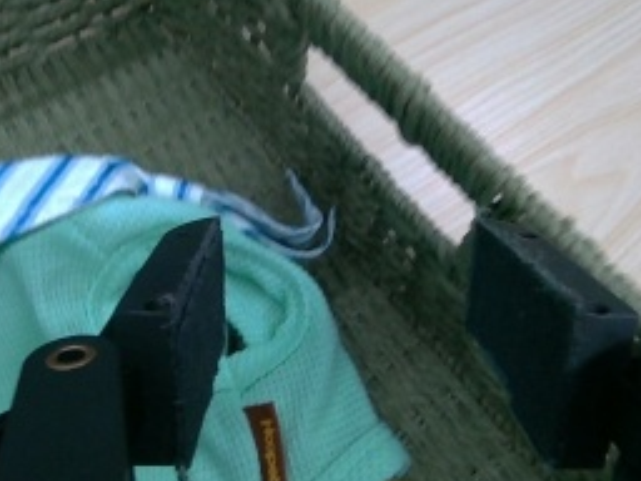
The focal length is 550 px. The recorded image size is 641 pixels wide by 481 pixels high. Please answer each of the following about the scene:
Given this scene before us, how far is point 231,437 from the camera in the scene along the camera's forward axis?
0.587 feet

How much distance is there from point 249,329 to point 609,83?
0.242 metres

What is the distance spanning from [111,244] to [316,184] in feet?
0.294

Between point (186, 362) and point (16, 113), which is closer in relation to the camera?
point (186, 362)

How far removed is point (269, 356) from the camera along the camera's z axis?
190 millimetres

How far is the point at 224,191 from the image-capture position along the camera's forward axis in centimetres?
25.2

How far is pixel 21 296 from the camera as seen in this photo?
17.6 cm

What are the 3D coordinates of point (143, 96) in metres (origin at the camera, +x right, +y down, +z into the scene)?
(-0.092, -0.075, 0.276)

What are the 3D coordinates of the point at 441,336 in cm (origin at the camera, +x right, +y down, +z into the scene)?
(4.7, 3.7, 21.4)

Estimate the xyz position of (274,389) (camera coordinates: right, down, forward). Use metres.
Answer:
(-0.016, 0.051, 0.187)

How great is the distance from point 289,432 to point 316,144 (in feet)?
0.345

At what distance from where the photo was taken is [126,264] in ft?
0.624

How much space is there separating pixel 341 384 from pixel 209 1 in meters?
0.166

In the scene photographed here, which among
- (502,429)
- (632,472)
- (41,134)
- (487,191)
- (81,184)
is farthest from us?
(41,134)

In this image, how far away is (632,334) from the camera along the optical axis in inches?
2.81

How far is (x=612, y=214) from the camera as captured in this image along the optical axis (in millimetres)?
264

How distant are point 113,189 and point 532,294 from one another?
14.5 cm

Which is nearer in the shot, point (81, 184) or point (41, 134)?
point (81, 184)

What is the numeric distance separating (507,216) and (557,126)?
182mm

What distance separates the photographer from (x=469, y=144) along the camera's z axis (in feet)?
0.435

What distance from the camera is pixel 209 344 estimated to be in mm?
88

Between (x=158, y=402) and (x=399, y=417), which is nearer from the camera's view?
(x=158, y=402)

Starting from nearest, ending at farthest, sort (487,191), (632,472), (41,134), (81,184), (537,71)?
(632,472), (487,191), (81,184), (41,134), (537,71)
